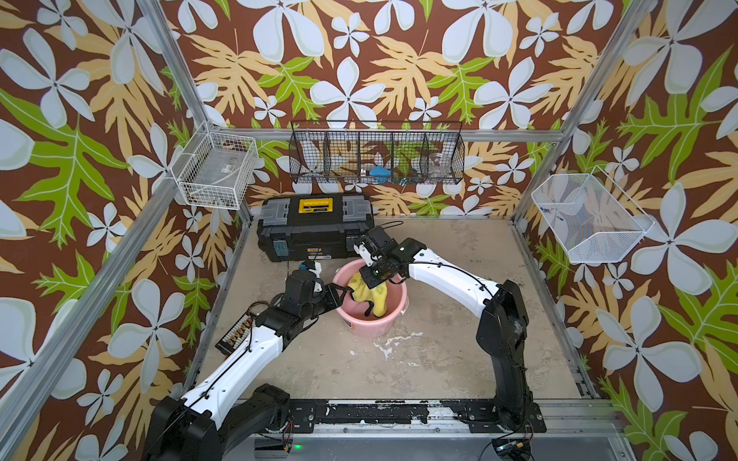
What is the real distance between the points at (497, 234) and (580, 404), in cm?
64.7
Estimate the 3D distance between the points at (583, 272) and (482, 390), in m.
0.483
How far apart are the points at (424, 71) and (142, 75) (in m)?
0.730
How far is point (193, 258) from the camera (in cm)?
88.6
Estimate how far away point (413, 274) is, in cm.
61.7
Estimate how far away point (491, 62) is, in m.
0.797
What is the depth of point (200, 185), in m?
0.766
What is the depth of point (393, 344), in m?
0.884
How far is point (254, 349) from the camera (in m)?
0.515
